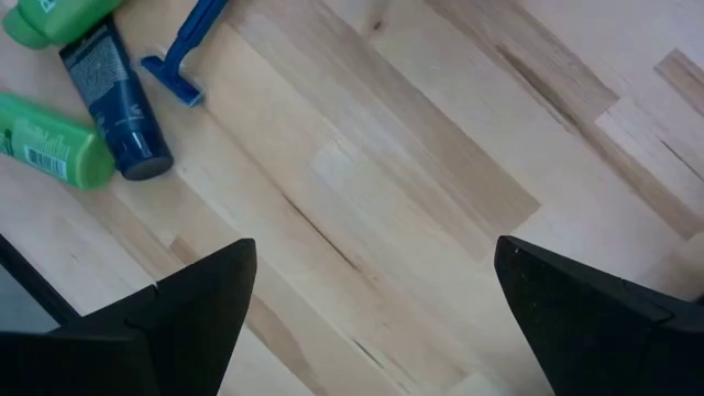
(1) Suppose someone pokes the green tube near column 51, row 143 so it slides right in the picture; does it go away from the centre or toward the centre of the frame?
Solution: toward the centre
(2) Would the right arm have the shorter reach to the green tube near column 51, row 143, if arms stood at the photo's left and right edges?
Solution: no
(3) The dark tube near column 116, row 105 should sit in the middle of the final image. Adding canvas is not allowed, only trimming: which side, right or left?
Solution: right
